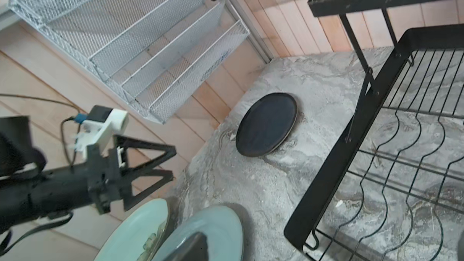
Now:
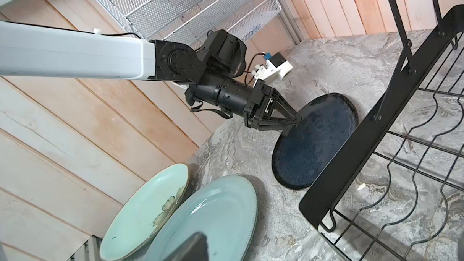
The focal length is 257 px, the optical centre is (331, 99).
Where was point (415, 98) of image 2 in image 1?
[380, 115]
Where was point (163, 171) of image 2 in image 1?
[140, 208]
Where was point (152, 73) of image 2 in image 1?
moved
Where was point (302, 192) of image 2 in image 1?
[286, 214]
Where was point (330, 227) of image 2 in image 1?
[313, 246]
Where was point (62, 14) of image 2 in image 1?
[15, 60]
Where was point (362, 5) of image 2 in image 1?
[327, 25]
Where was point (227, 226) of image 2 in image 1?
[213, 257]
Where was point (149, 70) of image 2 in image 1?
moved
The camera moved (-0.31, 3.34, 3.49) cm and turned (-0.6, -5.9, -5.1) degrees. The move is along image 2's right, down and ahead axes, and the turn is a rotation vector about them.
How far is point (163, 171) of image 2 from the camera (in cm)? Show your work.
Same point in image 1: (140, 208)
Lens distortion: small, but non-square pixels can throw off triangulation
Depth ≈ 60.4 cm
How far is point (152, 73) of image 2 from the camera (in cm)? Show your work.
Same point in image 1: it moved, so can't triangulate
Depth ≈ 39.0 cm
